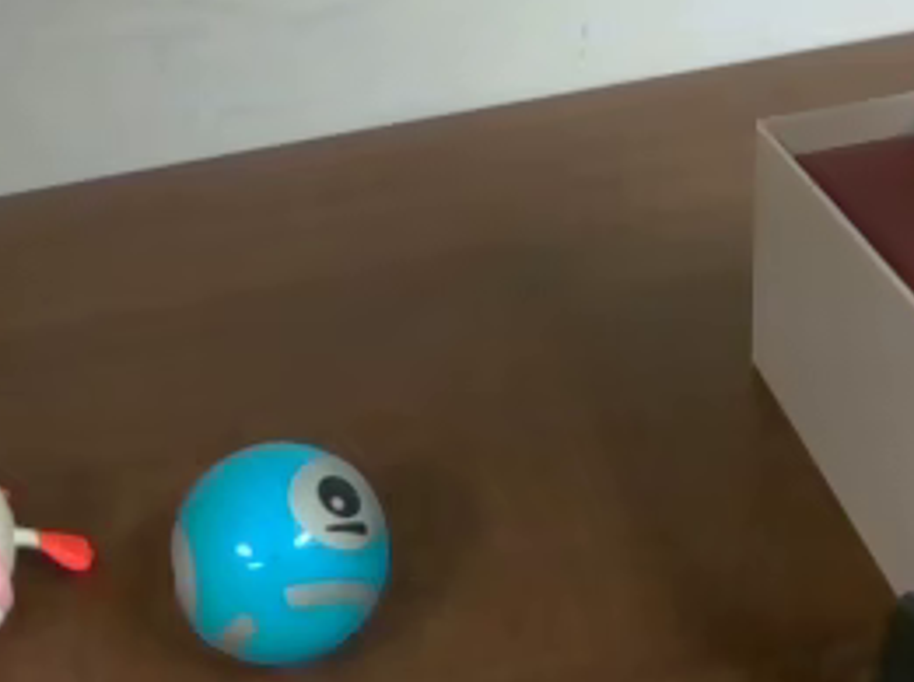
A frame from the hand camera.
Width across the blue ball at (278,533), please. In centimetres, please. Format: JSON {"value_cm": 5.6}
